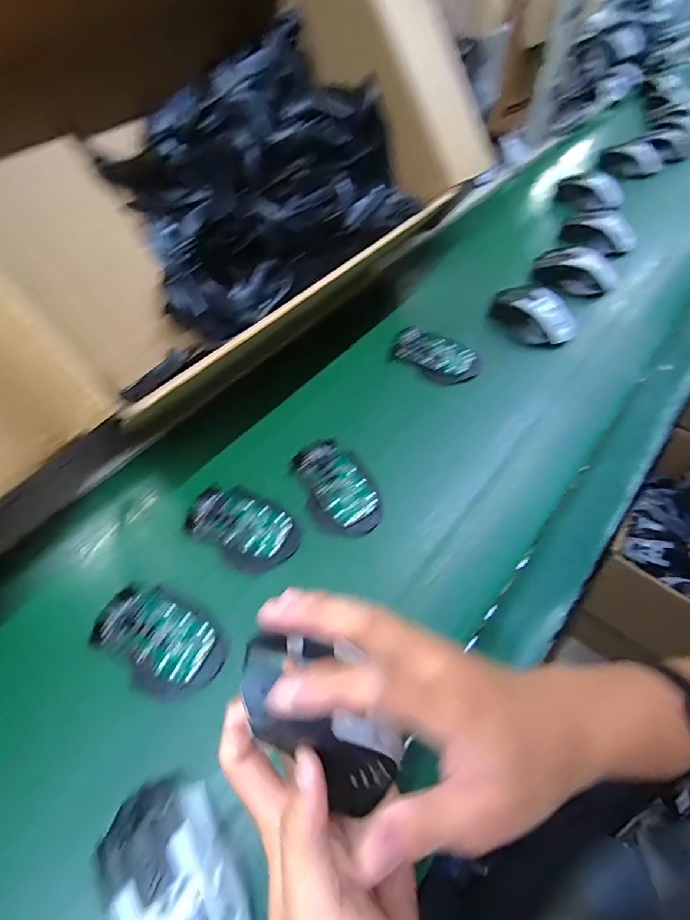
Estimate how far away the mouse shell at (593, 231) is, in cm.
69.9
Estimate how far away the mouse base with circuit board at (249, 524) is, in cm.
42.2
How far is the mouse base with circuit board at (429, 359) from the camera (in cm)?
55.8
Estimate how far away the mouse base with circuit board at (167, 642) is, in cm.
36.5
